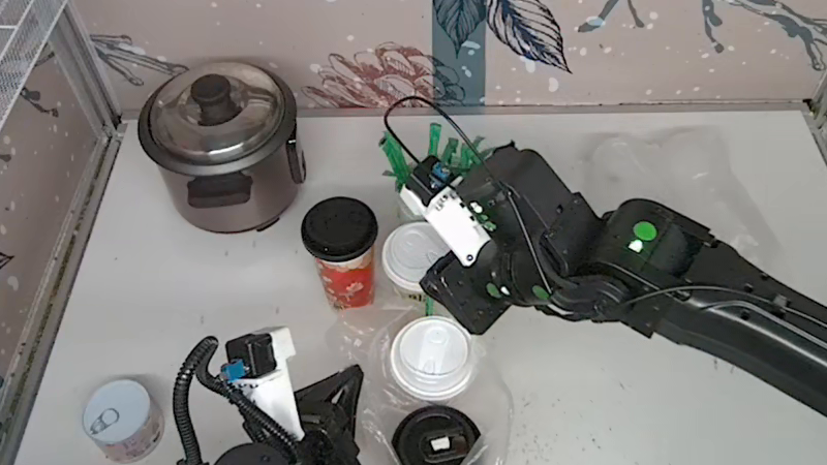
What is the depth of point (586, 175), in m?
1.144
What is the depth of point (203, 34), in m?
1.172
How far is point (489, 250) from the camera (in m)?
0.626
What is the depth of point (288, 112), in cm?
101.2
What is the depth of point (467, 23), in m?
1.164
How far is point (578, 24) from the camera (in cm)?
116.7
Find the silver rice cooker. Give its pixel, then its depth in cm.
(223, 148), 93.6 cm
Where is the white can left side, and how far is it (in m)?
(120, 415), 0.856 m
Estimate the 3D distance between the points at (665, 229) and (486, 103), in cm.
77.9
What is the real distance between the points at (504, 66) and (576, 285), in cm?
76.4
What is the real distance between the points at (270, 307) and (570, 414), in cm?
41.3
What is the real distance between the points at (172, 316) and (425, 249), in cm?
39.3
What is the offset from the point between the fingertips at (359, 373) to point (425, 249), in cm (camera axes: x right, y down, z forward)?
6.2, -10.4, 13.9
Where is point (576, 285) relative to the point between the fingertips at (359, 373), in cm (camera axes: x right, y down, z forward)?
16.6, -11.3, -20.0
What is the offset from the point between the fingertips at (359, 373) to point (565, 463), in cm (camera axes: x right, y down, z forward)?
22.5, 14.6, 15.7
